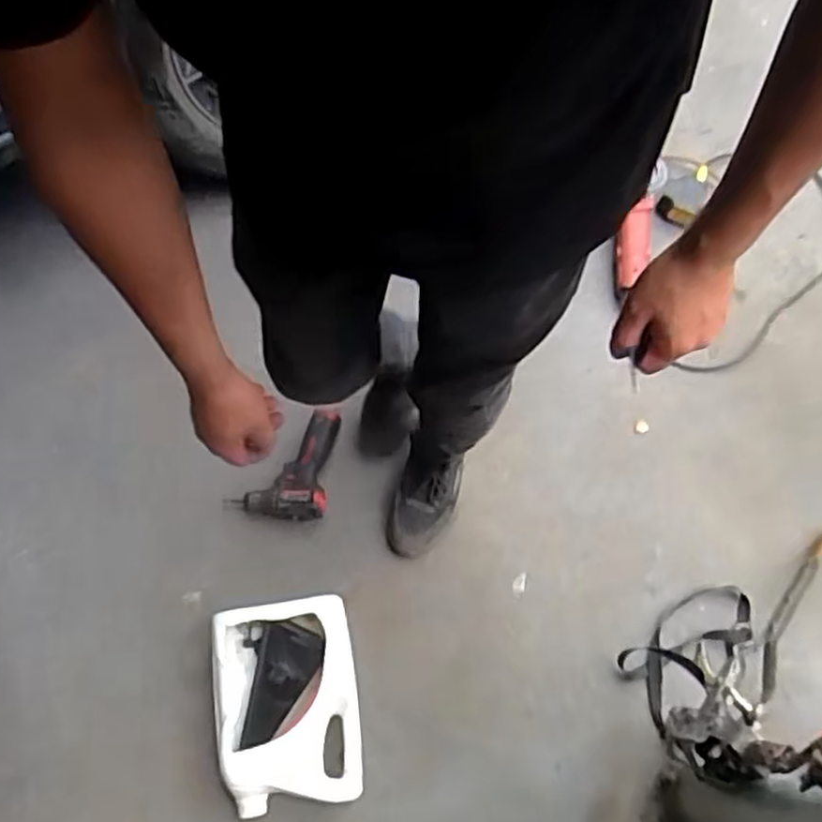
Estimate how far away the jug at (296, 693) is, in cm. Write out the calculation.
Edge pixels: (263, 604), (263, 816)
Physical span: about 33.0 cm
Span in the image = 816 - 604 = 212 px
Focal length: about 740 px
Distance from the camera = focal length * physical span / span in the image = 740 * 33.0 / 212 = 115.2 cm
